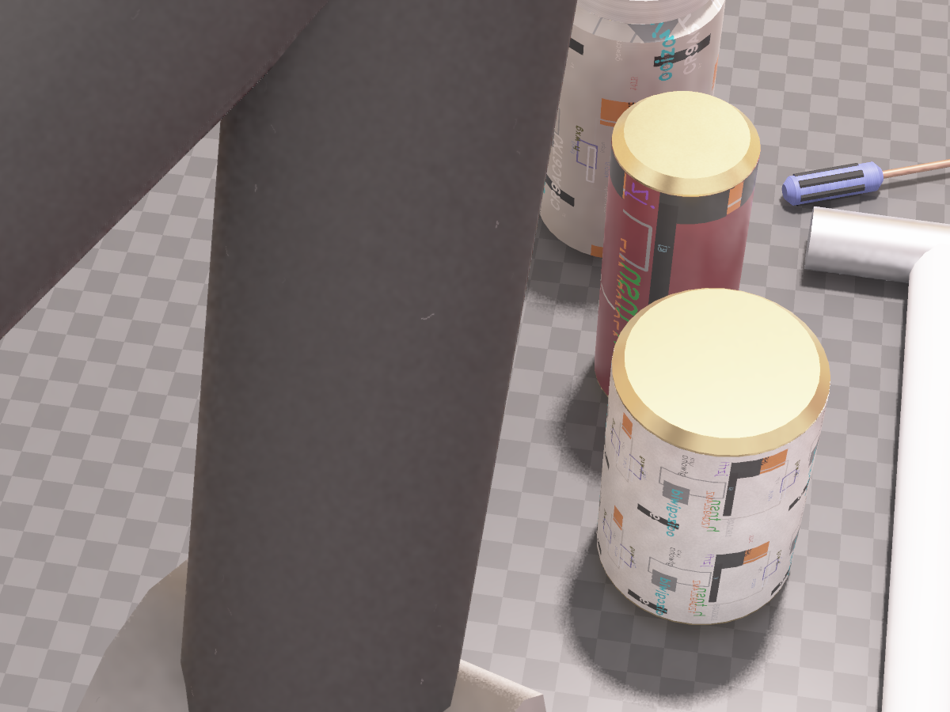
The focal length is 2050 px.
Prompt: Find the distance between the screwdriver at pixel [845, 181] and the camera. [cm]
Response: 88.6 cm

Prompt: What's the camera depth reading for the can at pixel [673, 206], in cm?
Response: 71.9 cm

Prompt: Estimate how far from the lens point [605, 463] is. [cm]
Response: 72.8 cm

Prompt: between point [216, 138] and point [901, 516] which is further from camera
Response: point [216, 138]

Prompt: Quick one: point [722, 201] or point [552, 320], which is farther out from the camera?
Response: point [552, 320]

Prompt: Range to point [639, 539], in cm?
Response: 72.3 cm

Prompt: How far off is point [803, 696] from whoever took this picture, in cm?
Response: 73.3 cm

